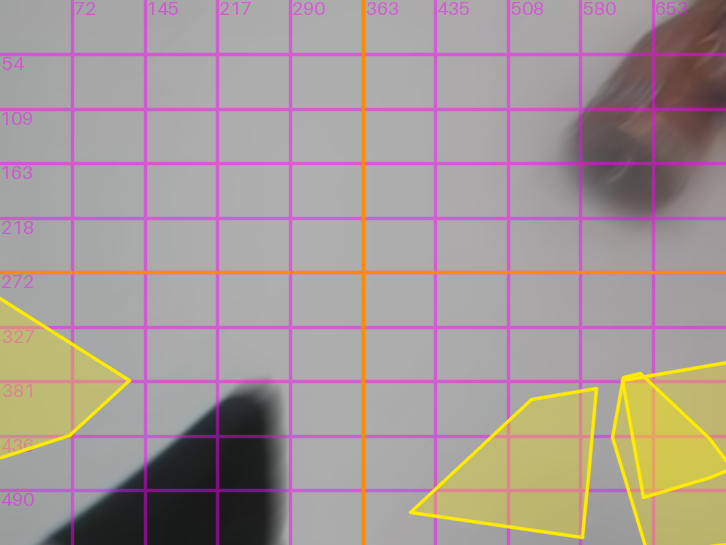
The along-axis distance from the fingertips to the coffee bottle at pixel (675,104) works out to 0.28 m.
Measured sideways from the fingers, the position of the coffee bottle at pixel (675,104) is 0.08 m right.
